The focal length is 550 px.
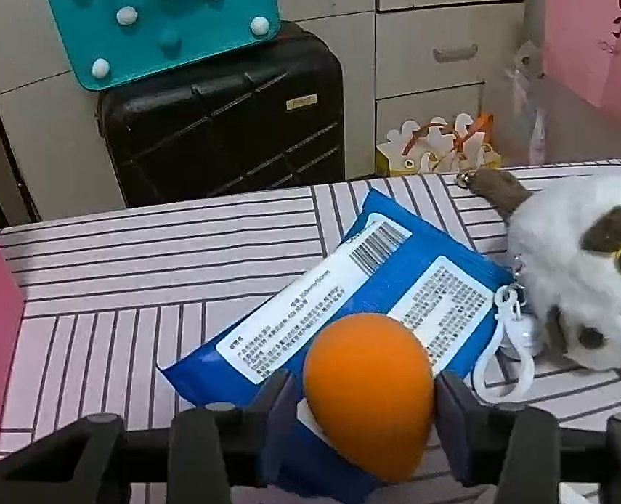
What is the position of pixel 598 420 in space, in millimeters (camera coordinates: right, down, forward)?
(104, 62, 171)

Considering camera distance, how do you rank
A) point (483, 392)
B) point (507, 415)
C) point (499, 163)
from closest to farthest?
point (507, 415), point (483, 392), point (499, 163)

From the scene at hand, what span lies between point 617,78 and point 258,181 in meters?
0.56

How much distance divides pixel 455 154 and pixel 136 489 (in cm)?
97.7

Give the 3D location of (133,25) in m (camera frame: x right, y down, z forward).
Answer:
(-0.232, -0.289, 0.631)

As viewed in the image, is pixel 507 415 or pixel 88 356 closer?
pixel 507 415

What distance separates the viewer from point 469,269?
0.21 metres

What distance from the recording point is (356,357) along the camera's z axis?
5.35 inches

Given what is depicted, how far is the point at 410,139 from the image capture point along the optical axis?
1088 mm

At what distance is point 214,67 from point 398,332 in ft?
2.09

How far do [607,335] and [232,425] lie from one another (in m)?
0.12

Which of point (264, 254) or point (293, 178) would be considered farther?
point (293, 178)

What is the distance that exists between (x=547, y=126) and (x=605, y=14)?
321mm

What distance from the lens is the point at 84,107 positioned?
84.1cm

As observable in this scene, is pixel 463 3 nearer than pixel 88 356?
No

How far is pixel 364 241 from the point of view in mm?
212

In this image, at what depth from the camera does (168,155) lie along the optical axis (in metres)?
0.71

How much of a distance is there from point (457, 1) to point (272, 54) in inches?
17.29

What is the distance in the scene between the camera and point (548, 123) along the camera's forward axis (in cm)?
97.1

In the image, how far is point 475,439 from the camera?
0.10m

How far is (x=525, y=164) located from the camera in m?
1.01

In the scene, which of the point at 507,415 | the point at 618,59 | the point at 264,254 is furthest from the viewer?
the point at 618,59

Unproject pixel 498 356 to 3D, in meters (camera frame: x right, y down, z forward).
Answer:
(0.071, 0.040, 0.196)
